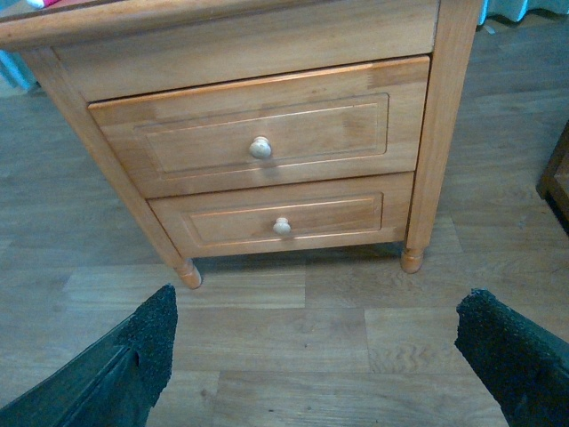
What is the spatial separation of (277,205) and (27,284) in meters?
0.64

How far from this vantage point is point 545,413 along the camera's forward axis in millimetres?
73

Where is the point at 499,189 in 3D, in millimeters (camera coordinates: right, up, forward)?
(446, 60, 733)

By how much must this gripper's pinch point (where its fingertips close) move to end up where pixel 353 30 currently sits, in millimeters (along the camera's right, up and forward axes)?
(55, 194, 222)

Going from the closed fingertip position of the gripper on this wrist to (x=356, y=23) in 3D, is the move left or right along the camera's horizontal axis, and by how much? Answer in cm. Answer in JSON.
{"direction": "right", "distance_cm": 5.7}

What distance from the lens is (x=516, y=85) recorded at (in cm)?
98.9

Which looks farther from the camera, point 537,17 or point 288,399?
point 537,17

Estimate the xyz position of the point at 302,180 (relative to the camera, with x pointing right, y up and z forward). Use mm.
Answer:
(22, 49, 457)

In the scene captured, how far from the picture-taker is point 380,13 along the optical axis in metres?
0.31

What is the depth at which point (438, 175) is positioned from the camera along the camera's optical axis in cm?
44.8

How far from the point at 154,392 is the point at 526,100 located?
1.14 metres

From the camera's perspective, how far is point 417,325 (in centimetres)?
56.6

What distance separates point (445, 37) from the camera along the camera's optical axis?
32.5 cm

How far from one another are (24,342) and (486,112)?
3.852 ft

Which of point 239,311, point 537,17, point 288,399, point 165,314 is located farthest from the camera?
point 537,17

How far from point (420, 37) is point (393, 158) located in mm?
141

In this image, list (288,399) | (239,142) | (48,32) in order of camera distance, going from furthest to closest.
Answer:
(288,399), (239,142), (48,32)

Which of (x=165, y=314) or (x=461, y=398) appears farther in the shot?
(x=461, y=398)

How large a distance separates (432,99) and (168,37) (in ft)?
0.89

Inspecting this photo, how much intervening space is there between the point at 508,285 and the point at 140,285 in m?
0.68

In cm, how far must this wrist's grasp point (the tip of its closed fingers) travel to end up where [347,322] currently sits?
51.9

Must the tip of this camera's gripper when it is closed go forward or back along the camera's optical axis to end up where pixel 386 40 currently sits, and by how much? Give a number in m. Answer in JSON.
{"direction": "forward", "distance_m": 0.228}

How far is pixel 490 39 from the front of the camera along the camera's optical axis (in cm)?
121.2

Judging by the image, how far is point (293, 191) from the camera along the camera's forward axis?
18.73 inches

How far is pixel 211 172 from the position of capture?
45.2cm

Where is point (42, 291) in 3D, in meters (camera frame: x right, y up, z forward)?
(-0.516, -0.156, 0.744)
